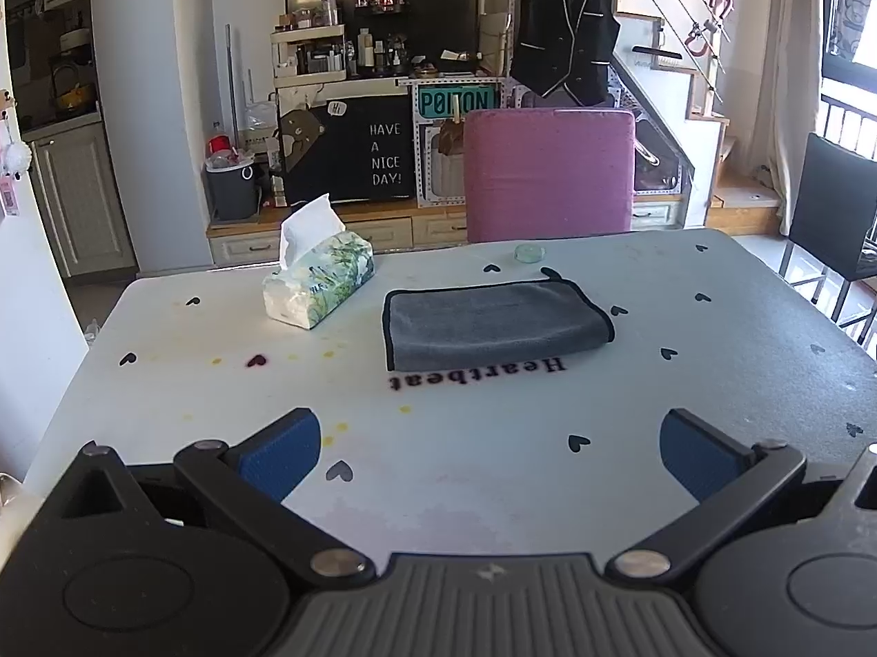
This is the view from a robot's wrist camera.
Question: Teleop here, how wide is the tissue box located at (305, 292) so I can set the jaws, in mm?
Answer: 90 mm

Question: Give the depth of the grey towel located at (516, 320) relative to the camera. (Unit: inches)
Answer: 28 in

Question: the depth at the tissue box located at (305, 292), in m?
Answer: 0.67 m

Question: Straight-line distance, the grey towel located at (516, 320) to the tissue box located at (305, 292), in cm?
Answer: 29 cm

